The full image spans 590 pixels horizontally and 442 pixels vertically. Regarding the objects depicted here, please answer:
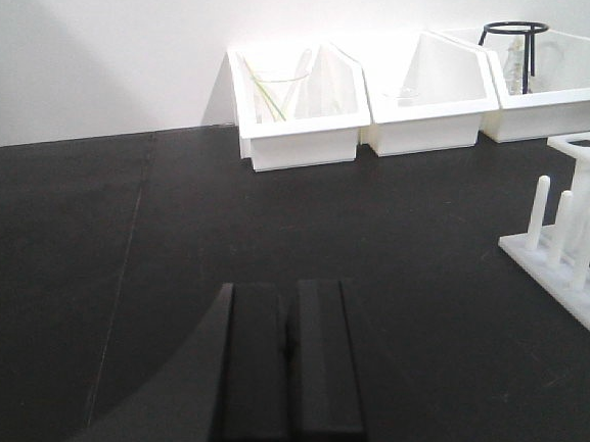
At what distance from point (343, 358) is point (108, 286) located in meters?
0.380

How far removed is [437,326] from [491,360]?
4.3 centimetres

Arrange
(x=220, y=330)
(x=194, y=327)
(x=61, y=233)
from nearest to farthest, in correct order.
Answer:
(x=220, y=330) < (x=194, y=327) < (x=61, y=233)

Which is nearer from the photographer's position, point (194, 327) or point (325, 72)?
point (194, 327)

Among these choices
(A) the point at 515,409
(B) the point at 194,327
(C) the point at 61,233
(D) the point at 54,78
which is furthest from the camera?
(D) the point at 54,78

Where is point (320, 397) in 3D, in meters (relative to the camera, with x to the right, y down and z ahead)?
(0.004, 0.027, 0.079)

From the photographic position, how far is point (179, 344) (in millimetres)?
363

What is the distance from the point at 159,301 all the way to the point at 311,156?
0.287m

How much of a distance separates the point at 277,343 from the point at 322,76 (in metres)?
0.691

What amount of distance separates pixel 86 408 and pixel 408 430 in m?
0.298

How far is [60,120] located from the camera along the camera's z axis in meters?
0.752

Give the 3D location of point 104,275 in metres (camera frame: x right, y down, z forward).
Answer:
(-0.166, 0.047, 0.442)

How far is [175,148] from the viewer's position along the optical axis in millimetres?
706

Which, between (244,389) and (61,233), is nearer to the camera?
(244,389)

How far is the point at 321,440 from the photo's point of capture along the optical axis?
0.073 meters

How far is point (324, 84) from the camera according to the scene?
733 millimetres

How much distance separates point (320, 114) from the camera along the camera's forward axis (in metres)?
0.751

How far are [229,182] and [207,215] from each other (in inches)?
3.21

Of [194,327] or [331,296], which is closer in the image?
[331,296]

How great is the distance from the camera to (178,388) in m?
0.078

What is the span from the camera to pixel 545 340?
34.8 centimetres

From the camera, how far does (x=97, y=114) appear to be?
75.8 centimetres

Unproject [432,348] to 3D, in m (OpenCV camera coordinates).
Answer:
(0.092, 0.086, 0.348)
